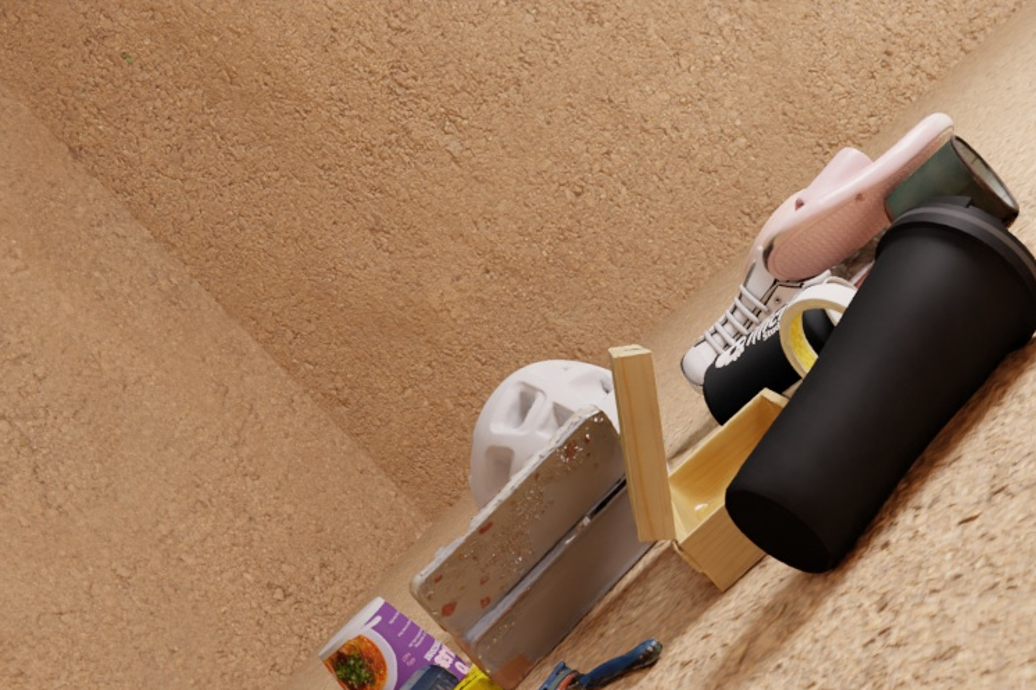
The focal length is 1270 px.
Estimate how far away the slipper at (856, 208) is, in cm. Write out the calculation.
Opposite edges: (759, 255), (952, 134)
Physical size parallel to the image plane ≈ 20.2 cm
Apparent size = √((952 − 759)² + (255 − 134)²) = 228 px
Distance from the camera = focal length × physical size / apparent size = 1270 × 20.2 / 228 = 112.5 cm
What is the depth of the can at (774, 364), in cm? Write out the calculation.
Opposite edges: (706, 405), (855, 288)
Physical size parallel to the image plane ≈ 15.9 cm
Apparent size = √((855 − 706)² + (405 − 288)²) = 189 px
Distance from the camera = focal length × physical size / apparent size = 1270 × 15.9 / 189 = 106.8 cm
